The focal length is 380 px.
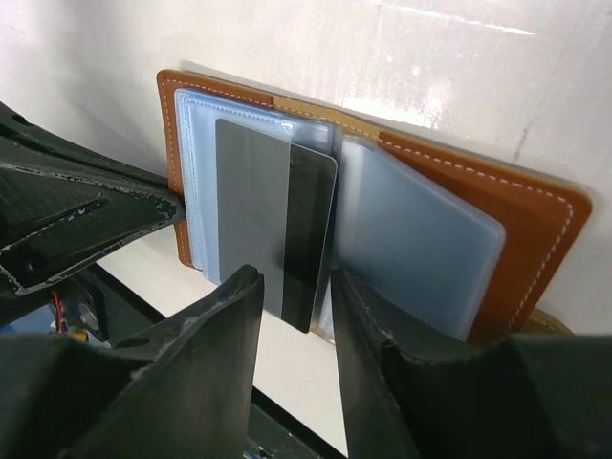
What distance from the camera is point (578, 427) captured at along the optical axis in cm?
2.9

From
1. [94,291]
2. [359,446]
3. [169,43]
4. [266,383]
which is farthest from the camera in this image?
[94,291]

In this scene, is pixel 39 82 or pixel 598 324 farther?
pixel 39 82

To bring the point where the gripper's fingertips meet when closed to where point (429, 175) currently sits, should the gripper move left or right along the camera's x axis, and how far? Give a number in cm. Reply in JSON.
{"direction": "right", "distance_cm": 4.0}

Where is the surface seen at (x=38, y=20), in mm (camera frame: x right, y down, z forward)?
(-148, -115, 208)

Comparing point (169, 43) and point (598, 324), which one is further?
point (169, 43)

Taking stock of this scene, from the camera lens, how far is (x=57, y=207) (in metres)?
0.169

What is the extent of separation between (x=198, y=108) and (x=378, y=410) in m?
0.122

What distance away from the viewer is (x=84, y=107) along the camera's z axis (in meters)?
0.217

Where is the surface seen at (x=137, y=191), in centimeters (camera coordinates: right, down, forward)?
(-7.8, -1.6, 17.6)

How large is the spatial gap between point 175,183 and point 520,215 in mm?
148

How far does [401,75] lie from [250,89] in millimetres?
54

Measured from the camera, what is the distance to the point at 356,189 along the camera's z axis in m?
0.122

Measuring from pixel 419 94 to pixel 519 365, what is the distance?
3.59 inches

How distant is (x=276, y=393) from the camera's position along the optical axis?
8.77 inches

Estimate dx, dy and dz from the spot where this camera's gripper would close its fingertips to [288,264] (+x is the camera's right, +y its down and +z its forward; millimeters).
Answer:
(-4, -3, 6)

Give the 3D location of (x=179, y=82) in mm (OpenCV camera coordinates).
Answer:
(-49, -57, 148)

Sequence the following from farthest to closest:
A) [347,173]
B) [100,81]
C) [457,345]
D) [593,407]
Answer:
1. [100,81]
2. [347,173]
3. [457,345]
4. [593,407]

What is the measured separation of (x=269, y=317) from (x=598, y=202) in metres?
0.148

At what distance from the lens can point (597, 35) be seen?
81 mm

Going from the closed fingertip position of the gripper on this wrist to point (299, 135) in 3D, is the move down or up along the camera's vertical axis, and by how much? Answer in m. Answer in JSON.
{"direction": "up", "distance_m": 0.049}

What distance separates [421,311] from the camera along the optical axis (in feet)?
0.408

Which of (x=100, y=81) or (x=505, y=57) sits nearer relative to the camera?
(x=505, y=57)

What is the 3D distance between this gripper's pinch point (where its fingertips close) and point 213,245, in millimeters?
51

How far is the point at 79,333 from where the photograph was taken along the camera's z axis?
0.403 m

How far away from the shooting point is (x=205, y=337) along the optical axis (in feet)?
0.257

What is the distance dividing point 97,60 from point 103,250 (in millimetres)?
98
